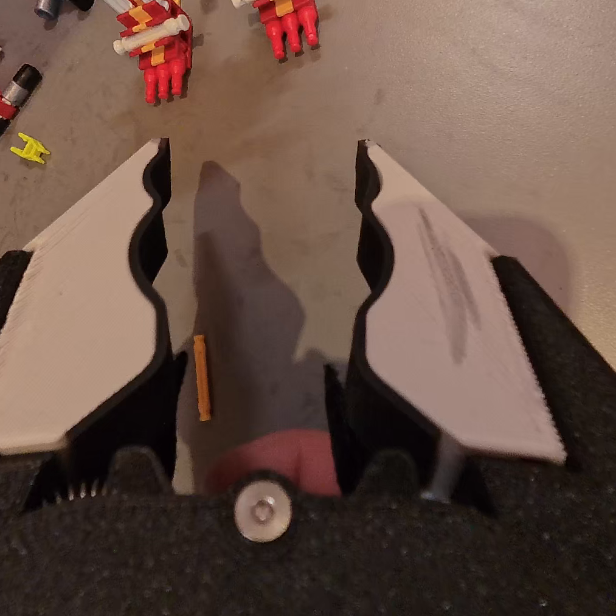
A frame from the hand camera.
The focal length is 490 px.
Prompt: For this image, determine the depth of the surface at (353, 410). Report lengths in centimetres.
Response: About 8.5 cm.

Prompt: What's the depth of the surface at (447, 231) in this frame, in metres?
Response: Around 0.100 m.

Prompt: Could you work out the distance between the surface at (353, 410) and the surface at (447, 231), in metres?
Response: 0.041 m

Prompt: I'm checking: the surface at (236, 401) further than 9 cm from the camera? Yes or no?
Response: yes

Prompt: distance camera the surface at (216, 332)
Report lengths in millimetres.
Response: Estimated at 165 mm.

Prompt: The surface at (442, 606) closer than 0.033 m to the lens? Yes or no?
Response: no

